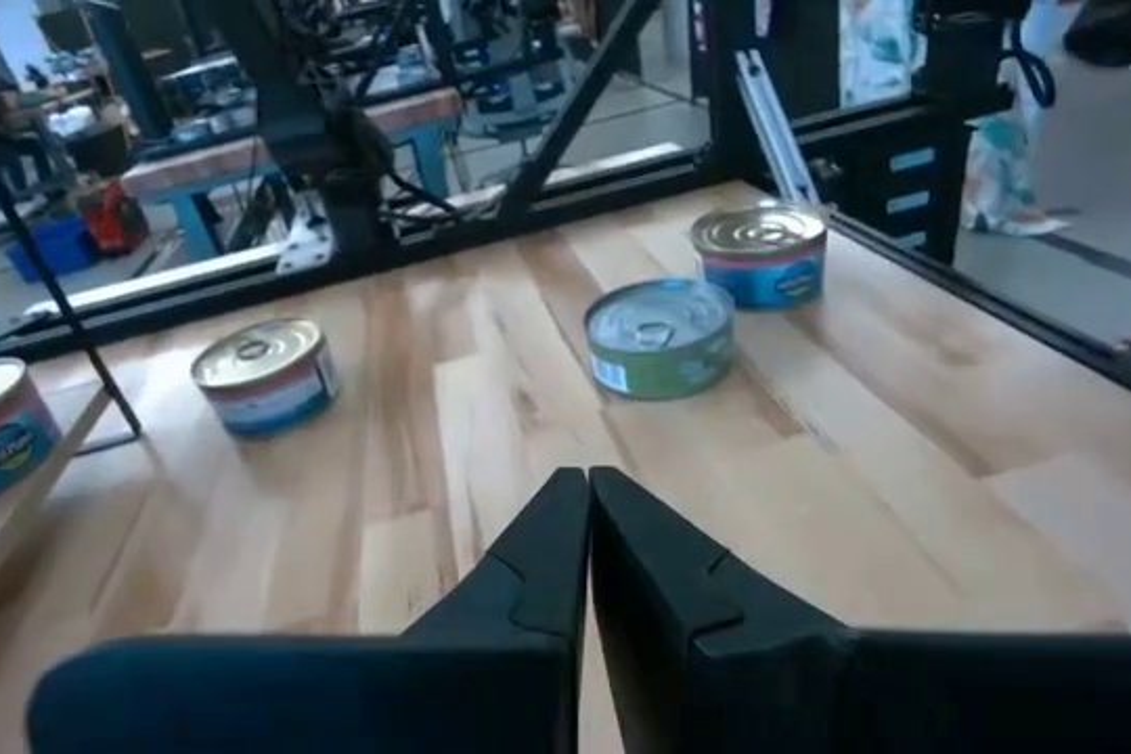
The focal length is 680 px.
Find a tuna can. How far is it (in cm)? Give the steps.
Pixel: (262, 373)
Opposite edges: (210, 399), (330, 354)
Apparent size = √((330 − 210)² + (399 − 354)²) = 128 px
Actual size ≈ 7.6 cm
Distance from the camera = focal length × actual size / apparent size = 680 × 7.6 / 128 = 40.4 cm
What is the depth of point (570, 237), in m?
0.610
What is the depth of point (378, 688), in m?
0.035
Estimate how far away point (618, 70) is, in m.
0.583
